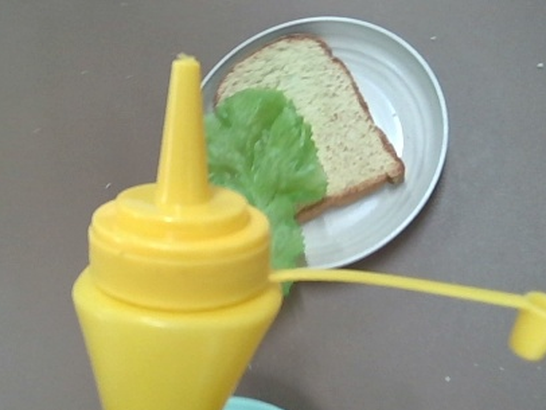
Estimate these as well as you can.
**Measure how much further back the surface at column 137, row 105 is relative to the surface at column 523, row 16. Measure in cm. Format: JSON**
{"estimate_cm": 7.3}

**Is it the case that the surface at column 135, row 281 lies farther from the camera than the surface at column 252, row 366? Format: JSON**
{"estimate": false}

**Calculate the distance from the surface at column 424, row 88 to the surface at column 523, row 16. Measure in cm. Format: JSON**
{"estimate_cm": 9.3}

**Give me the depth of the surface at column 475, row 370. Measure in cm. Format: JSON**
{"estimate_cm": 33.6}

